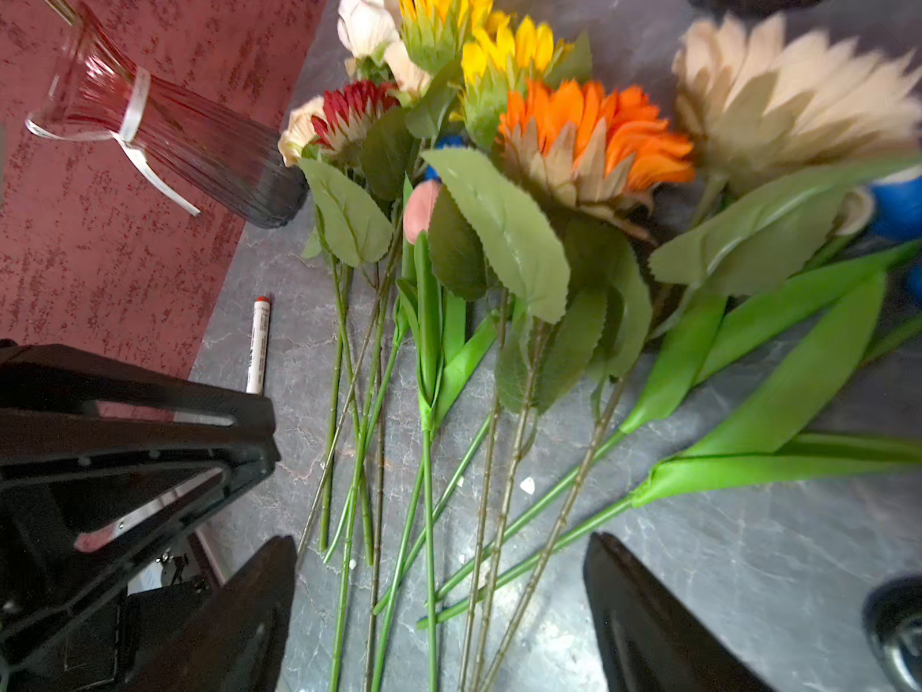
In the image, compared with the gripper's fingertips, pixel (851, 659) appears lower.
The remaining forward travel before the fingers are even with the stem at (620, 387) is 9.8 centimeters.
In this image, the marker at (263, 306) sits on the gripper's left.
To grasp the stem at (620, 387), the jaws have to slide right.
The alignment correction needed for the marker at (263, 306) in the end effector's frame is 20.0 centimeters to the left and 8.0 centimeters down.
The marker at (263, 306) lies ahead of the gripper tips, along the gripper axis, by 34.9 centimeters.
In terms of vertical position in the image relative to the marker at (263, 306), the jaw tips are further down.
